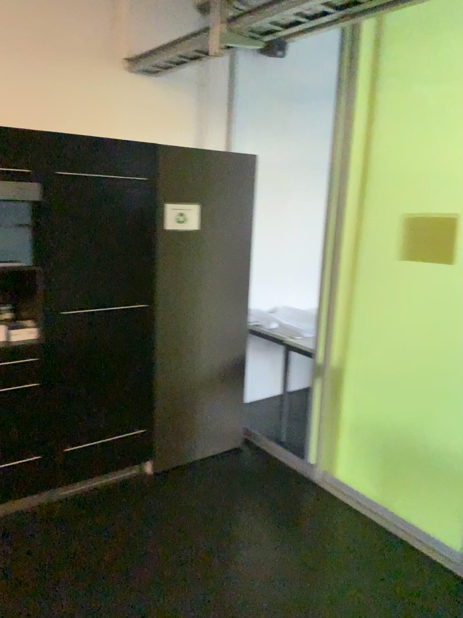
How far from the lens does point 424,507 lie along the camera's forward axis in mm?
2471

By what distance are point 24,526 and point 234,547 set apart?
3.34 feet

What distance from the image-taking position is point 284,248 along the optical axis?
421 cm

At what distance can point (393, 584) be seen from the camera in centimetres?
223

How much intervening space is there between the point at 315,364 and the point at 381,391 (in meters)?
0.43

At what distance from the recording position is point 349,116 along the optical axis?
8.59ft

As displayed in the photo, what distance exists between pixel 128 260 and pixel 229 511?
1.43 m

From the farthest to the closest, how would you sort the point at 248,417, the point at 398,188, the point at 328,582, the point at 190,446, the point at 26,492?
the point at 248,417
the point at 190,446
the point at 26,492
the point at 398,188
the point at 328,582

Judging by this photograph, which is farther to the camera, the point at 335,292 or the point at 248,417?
the point at 248,417

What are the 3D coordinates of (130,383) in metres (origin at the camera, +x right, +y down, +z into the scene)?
(-0.56, 0.46, 2.86)

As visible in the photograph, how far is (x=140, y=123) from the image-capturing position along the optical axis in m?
3.21

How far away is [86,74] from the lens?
9.71 feet

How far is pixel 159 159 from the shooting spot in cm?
269

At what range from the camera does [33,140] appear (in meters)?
2.31

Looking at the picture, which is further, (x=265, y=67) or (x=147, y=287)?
(x=265, y=67)

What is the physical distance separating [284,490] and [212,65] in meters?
2.76

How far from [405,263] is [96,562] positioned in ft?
6.45

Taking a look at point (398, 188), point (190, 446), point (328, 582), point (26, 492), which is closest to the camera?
point (328, 582)

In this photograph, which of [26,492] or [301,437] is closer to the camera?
[26,492]

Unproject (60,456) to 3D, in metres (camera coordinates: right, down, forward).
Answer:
(-0.89, 0.81, 2.68)

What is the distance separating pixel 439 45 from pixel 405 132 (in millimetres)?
373

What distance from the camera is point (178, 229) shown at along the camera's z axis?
285 centimetres

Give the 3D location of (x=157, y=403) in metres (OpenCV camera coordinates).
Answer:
(-0.43, 0.59, 2.98)
